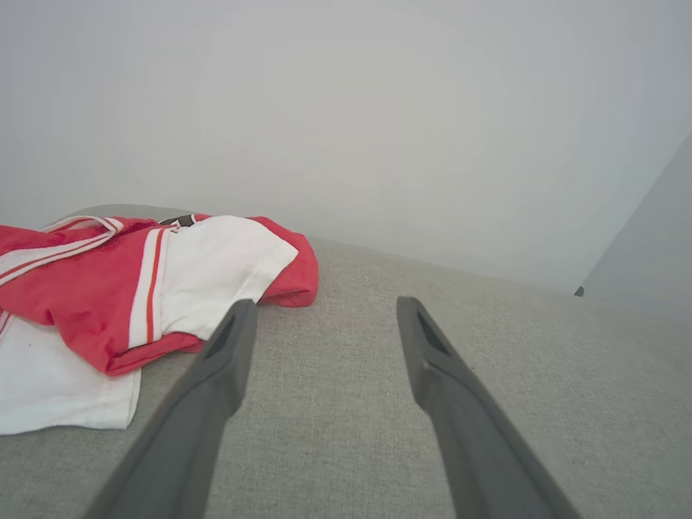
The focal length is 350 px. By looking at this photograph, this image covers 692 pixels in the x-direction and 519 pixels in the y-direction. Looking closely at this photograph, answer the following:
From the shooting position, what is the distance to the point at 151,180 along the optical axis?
0.617 meters

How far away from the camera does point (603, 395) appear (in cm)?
31.9

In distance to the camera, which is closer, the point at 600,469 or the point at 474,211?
the point at 600,469

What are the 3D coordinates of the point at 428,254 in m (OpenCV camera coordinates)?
(0.165, -0.010, 0.728)

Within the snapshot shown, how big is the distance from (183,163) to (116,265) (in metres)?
0.393

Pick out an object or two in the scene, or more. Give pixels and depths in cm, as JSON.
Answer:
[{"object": "garment", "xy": [88, 303], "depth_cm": 23.2}]

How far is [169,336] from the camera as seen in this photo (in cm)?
23.6

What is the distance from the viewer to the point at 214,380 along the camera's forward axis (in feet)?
0.248

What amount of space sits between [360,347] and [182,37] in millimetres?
516

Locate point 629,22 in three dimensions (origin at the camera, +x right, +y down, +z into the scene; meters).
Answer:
(0.434, -0.362, 0.526)

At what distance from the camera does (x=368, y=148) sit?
0.610 m

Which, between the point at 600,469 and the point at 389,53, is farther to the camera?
the point at 389,53

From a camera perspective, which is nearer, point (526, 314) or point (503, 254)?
point (526, 314)

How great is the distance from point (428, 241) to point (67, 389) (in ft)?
2.018

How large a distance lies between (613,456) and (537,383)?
0.069 meters

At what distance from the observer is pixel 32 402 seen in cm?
20.2

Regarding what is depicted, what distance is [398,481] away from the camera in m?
0.217

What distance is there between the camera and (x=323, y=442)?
225 mm
